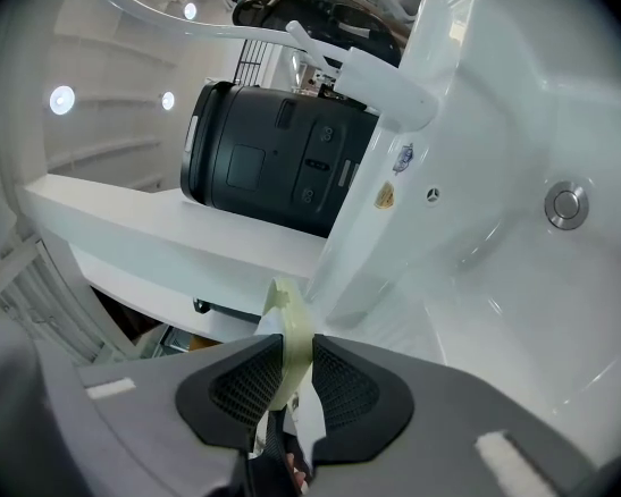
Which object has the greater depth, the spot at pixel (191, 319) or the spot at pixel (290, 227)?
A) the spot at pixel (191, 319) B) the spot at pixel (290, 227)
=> A
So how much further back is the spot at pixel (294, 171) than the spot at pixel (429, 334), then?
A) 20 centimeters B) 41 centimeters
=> B
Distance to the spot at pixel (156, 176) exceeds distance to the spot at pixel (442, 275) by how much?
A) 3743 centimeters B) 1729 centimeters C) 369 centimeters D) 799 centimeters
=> C
